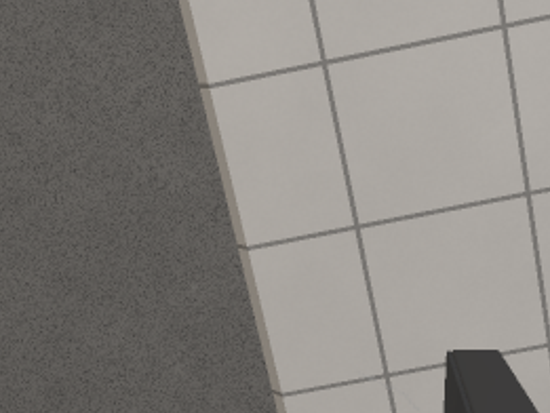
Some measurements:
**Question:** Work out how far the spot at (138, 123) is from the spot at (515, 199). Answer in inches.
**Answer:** Approx. 35.0 inches.

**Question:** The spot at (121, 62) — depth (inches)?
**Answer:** Approx. 39.6 inches.

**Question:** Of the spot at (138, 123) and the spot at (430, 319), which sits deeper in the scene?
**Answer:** The spot at (138, 123).

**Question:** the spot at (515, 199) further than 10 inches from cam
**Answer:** No.

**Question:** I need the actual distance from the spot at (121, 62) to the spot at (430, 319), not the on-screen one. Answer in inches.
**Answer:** Approx. 34.2 inches.

